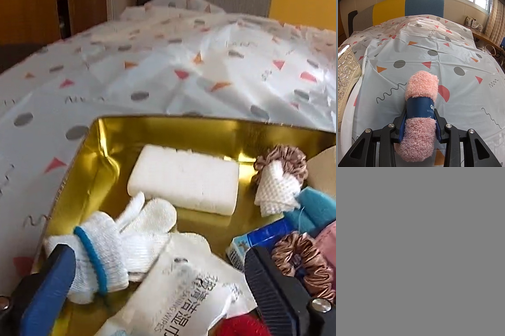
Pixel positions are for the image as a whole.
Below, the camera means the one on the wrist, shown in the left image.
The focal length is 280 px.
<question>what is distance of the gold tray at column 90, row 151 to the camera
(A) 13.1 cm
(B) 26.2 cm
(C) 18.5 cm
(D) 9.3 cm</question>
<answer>(B)</answer>
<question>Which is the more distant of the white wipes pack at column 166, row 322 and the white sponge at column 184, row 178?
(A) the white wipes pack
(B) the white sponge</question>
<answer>(B)</answer>
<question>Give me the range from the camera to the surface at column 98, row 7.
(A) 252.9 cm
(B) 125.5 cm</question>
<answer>(B)</answer>
